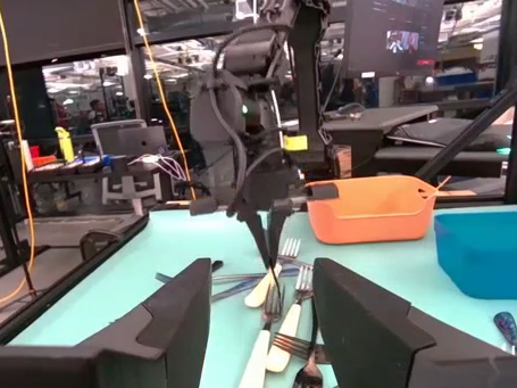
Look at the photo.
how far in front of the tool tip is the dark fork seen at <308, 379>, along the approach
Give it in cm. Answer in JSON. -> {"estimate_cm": 15.8}
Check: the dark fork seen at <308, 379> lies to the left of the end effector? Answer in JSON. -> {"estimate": false}
